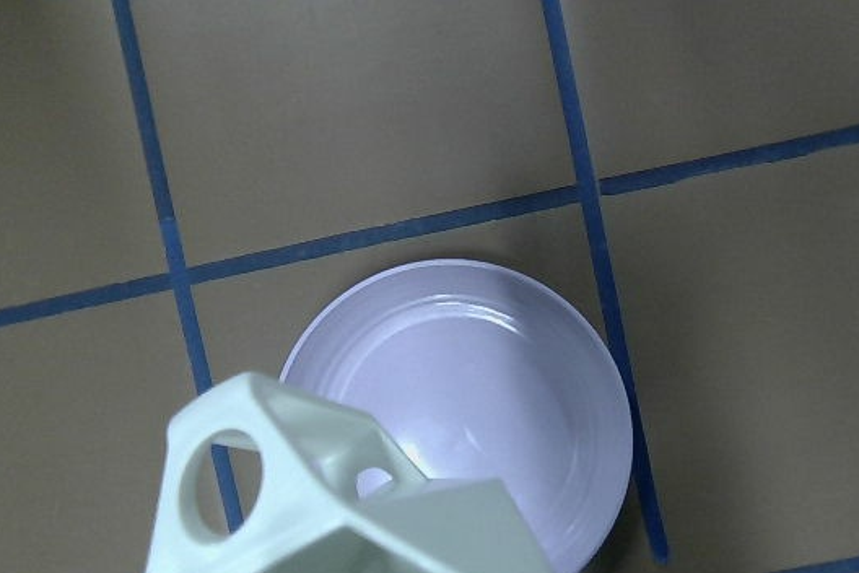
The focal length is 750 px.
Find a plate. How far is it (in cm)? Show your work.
Location: (472, 363)
Opposite edges: (354, 288), (626, 487)
Size in the image = sqrt((626 - 354)^2 + (487 - 288)^2) = 337 px
Real size: about 18.3 cm
Depth = focal length * real size / size in the image = 750 * 18.3 / 337 = 40.7 cm
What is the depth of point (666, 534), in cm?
43.6
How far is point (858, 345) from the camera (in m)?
0.426
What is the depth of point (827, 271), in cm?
42.4
